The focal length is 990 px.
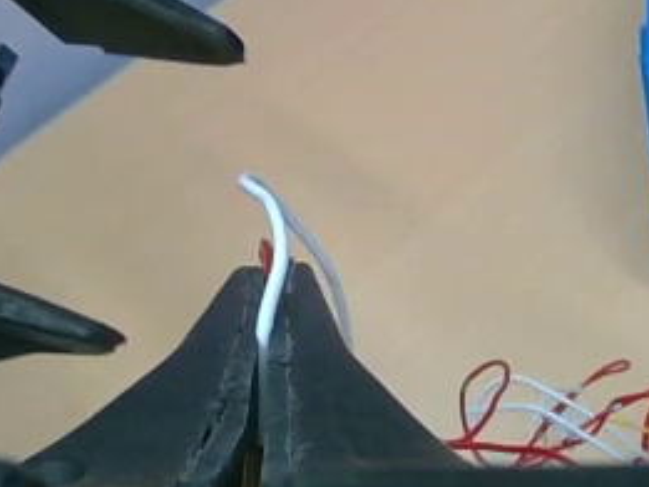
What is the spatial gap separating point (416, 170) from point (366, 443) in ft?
1.624

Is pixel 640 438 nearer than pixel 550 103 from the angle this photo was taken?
Yes

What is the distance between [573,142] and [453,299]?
117 mm

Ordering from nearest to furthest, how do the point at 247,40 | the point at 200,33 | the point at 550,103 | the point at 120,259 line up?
the point at 200,33
the point at 550,103
the point at 120,259
the point at 247,40

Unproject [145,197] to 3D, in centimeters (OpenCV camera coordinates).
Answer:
(-11.7, -3.1, 63.8)

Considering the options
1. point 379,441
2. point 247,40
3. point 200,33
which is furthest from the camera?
point 247,40

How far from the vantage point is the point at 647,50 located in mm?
414

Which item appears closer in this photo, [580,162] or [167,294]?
[580,162]

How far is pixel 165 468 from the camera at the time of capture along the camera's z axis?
0.251ft

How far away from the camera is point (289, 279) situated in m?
0.135

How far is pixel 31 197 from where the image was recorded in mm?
678

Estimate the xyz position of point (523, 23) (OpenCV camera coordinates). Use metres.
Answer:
(0.127, -0.141, 0.621)

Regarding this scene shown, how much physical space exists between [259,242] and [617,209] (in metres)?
0.202

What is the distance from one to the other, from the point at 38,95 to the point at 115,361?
0.291 meters

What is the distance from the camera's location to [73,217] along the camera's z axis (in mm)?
650

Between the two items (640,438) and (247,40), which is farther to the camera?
(247,40)

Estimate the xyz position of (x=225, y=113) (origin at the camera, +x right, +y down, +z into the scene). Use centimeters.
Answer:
(-6.8, -9.0, 66.5)

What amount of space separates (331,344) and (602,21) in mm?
538

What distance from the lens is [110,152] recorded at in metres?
0.680

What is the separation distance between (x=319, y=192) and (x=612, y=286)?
186 millimetres

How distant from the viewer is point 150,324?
1.857 ft

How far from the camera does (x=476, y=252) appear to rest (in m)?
0.520

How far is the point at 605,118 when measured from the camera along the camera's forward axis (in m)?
0.547
